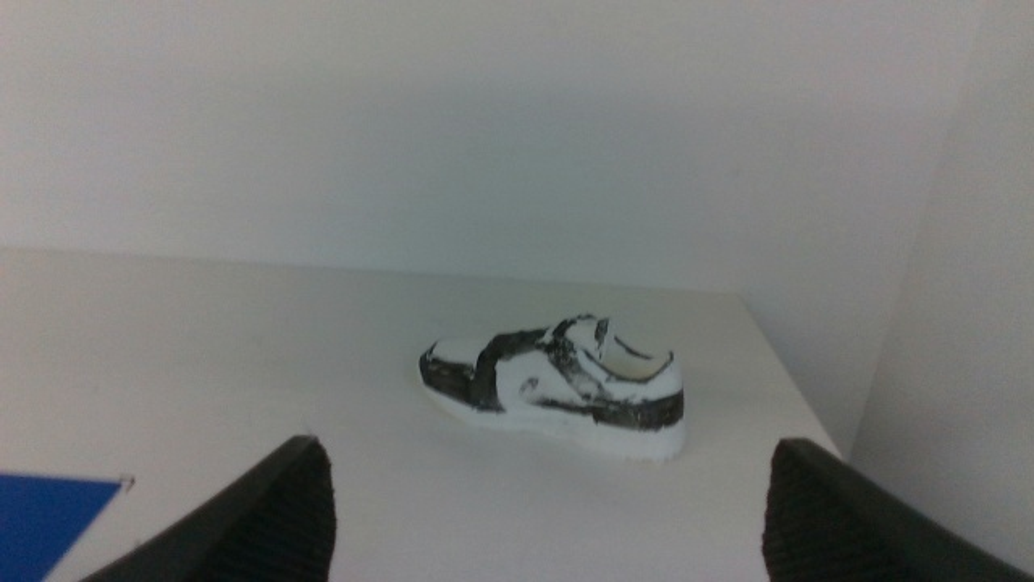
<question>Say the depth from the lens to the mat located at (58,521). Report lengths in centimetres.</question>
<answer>approximately 35.3 centimetres</answer>
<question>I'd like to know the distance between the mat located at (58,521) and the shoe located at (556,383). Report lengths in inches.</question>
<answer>approximately 10.3 inches</answer>
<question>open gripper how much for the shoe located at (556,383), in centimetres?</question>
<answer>approximately 7.5 centimetres</answer>
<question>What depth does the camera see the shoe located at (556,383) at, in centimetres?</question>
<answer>approximately 42.2 centimetres</answer>
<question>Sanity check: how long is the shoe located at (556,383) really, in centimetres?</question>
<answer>approximately 16.4 centimetres</answer>
